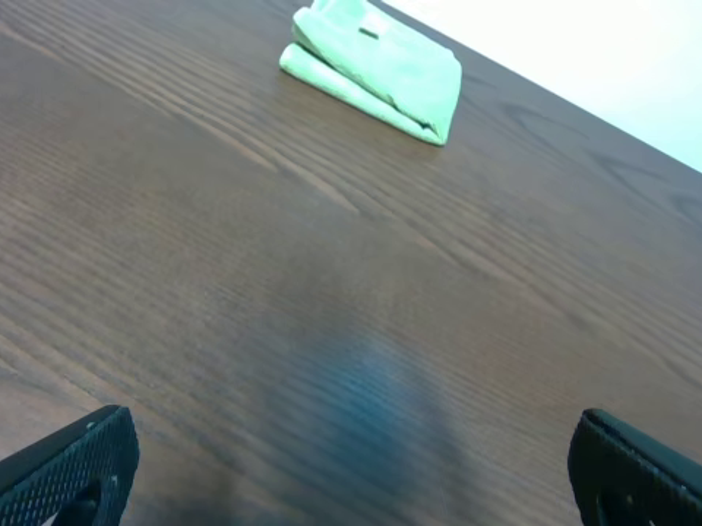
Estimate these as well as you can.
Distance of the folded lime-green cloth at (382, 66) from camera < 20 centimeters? No.
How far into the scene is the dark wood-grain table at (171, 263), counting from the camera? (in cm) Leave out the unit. 24.8
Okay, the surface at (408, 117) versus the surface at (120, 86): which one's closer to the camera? surface at (120, 86)
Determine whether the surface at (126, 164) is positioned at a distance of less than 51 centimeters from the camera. Yes.
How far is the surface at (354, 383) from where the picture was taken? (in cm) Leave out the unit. 24.2
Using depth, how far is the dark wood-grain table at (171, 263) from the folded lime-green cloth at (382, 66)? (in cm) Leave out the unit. 26.6
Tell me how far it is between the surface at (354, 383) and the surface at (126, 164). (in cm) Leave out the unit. 18.3
